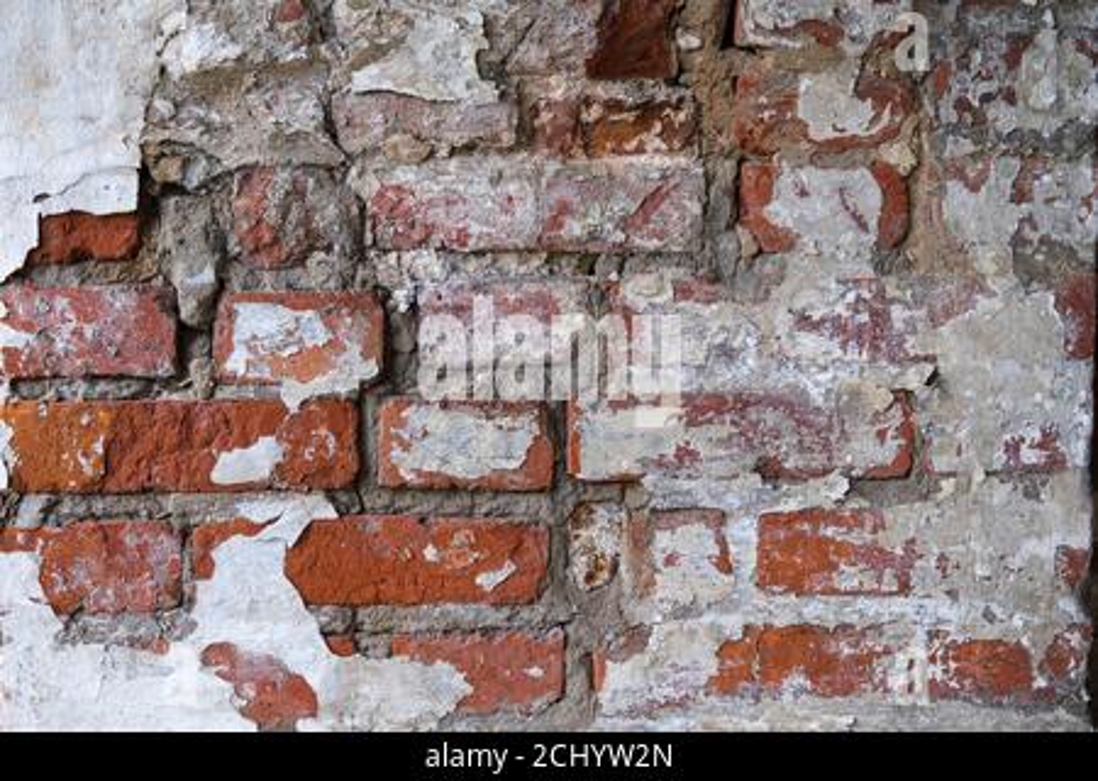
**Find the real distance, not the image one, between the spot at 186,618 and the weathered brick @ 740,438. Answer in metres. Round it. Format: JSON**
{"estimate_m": 0.43}

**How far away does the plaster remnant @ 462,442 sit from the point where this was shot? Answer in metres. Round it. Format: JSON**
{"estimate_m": 1.20}

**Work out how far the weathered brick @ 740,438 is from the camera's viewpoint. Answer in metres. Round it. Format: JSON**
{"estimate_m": 1.19}

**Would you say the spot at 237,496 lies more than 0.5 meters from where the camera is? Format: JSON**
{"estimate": true}

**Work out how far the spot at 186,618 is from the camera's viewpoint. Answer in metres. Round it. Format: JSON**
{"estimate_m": 1.20}

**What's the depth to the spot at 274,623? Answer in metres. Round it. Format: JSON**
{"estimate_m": 1.20}

